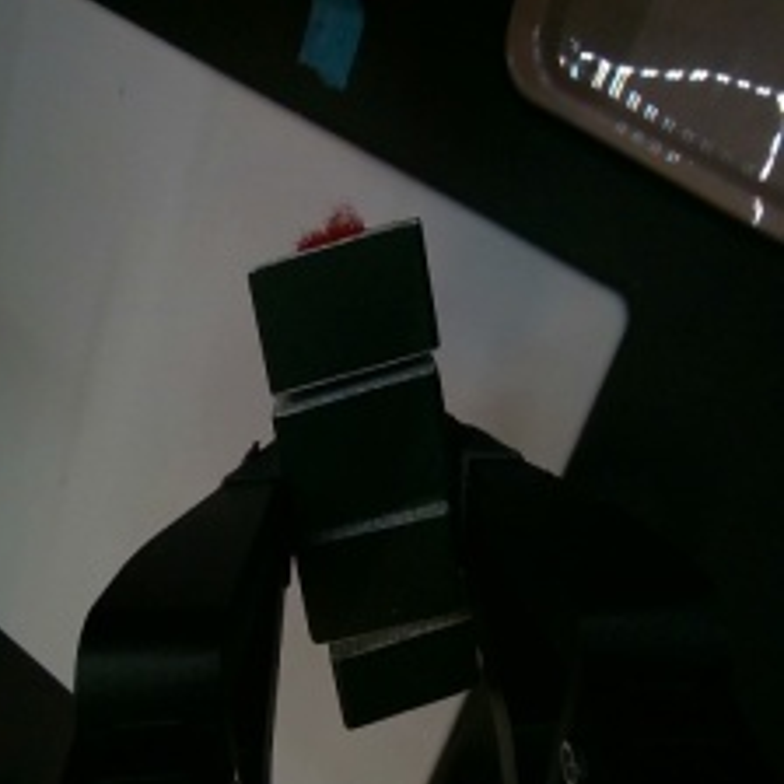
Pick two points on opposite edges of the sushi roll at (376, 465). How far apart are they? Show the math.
Physical span ≈ 3.3 cm
Edges: (285, 481), (447, 454)
Span in pixels = √((447 - 285)² + (481 - 454)²) = 164 px
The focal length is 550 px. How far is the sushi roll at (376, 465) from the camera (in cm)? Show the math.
Depth = focal length × physical span / span in pixels = 550 × 3.3 / 164 = 11.1 cm
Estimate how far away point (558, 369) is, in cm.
22.4
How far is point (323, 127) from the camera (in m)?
0.245
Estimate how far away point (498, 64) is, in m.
0.219
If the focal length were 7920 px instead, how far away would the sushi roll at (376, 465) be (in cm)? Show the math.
Depth = focal length × physical span / span in pixels = 7920 × 3.3 / 164 = 159.4 cm
